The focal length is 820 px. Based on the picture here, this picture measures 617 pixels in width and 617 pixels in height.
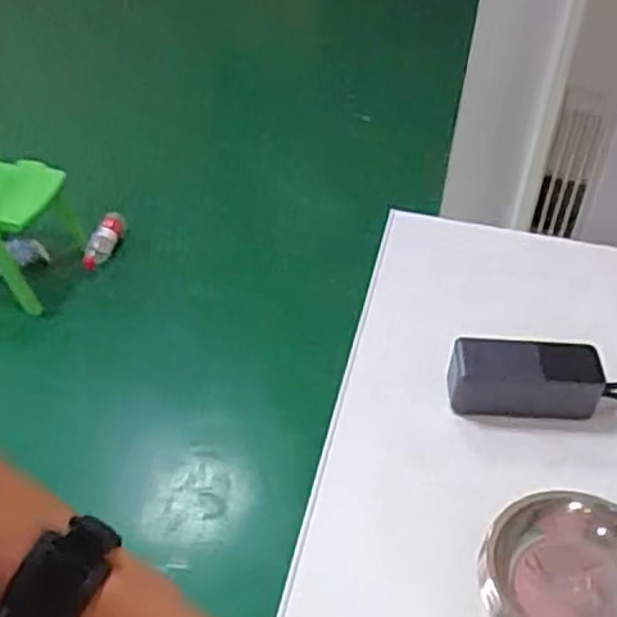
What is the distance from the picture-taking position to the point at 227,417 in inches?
89.29

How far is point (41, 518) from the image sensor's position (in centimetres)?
38.7

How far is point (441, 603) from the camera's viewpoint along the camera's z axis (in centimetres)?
69.7

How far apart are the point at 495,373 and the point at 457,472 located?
103 millimetres

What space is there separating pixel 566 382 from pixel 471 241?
277 millimetres

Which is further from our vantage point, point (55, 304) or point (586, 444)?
point (55, 304)

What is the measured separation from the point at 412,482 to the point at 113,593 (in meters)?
0.439

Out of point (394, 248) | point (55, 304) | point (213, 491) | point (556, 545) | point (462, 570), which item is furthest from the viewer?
point (55, 304)

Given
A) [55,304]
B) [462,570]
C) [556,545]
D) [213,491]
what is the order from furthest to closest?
[55,304] → [213,491] → [462,570] → [556,545]

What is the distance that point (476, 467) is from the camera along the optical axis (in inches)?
29.91

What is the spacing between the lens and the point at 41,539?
379 mm

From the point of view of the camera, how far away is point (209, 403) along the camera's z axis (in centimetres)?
231.1

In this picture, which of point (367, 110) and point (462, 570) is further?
point (367, 110)

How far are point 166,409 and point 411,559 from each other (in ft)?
5.516

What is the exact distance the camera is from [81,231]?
8.370 ft

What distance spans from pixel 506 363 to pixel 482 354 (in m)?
0.023

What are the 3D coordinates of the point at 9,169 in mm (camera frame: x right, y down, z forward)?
(-867, -397, 2451)

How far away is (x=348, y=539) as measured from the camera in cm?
74.8

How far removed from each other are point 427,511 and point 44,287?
1.929m

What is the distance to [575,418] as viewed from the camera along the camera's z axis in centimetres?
75.6

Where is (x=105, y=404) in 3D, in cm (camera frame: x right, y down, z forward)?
(-58.3, 27.9, 235.6)

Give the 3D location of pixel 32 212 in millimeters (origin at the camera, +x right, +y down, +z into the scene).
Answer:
(-808, -277, 2460)

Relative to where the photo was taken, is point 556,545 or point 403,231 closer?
point 556,545
